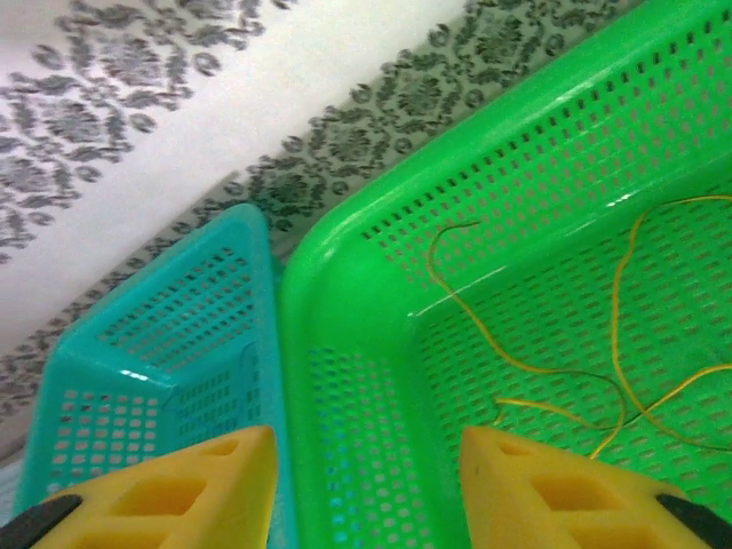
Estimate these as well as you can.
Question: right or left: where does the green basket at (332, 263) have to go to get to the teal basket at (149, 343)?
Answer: left

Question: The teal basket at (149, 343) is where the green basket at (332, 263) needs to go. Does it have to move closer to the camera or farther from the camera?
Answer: farther

